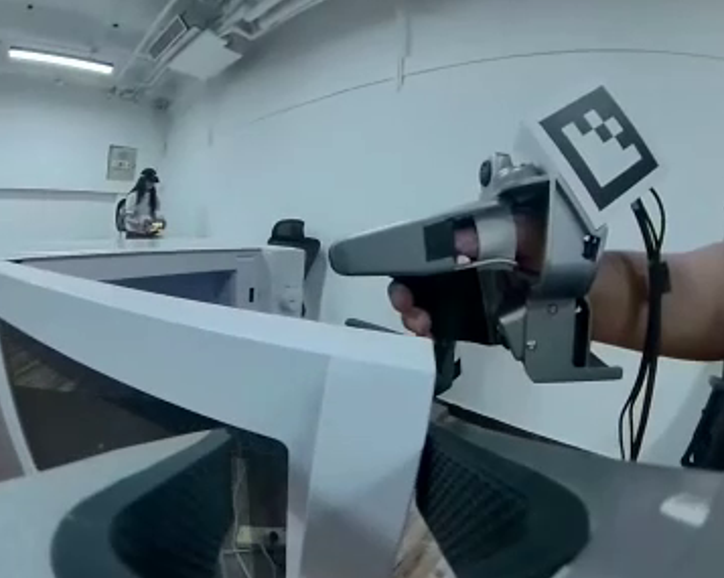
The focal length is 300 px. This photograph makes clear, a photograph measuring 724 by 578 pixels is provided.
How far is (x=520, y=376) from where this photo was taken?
5.340 feet

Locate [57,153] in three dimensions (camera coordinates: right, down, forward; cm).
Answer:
(-420.2, -193.7, 283.6)

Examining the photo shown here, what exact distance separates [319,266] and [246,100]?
207.1 centimetres

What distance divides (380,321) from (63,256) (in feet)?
6.574

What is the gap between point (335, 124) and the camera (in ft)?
7.229

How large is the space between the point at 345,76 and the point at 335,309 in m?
1.840

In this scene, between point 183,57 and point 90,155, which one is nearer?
point 183,57

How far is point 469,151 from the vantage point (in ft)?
5.554

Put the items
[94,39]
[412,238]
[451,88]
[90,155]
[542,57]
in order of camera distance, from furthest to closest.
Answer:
[90,155], [94,39], [451,88], [542,57], [412,238]

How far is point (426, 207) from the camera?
6.189 feet

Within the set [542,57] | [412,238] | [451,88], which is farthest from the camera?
[451,88]

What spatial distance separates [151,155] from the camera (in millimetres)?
4048

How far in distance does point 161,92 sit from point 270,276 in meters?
5.277

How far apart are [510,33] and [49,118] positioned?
17.557 feet

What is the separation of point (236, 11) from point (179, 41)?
80.2 centimetres

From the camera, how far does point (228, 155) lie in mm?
3054

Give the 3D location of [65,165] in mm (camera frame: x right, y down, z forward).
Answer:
(-4157, -1788, 2984)

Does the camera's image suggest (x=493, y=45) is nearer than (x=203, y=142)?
Yes

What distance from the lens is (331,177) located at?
7.475 ft

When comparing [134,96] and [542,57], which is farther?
[134,96]

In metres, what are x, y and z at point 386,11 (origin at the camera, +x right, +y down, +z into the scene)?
(0.251, -2.064, 1.828)

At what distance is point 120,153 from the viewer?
3620 mm

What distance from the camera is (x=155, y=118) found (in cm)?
391.9
